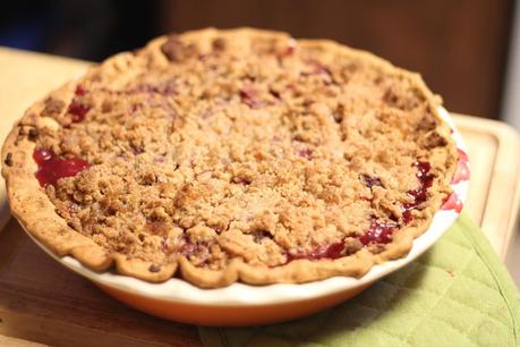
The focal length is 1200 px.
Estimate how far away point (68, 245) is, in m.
0.69
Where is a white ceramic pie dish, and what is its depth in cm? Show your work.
Pixel: (258, 298)
Opposite edges: (58, 261), (455, 217)
Size in the image = sqrt((455 - 58)^2 + (261 - 217)^2) = 399 px
Real size: about 22.5 cm
Depth = focal length * real size / size in the image = 1200 * 22.5 / 399 = 67.7 cm
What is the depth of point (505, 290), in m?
0.74
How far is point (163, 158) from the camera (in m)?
0.77
